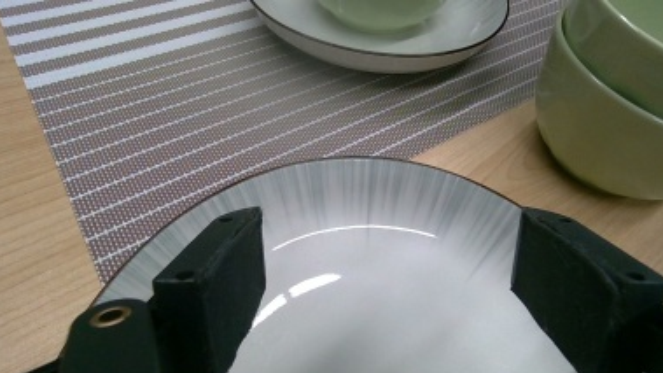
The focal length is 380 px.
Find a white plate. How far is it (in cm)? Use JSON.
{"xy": [425, 56], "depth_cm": 21.0}
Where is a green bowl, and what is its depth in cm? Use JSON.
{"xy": [637, 156], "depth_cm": 16.5}
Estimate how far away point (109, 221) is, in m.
0.172
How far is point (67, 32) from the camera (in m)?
0.242
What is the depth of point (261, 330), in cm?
14.7
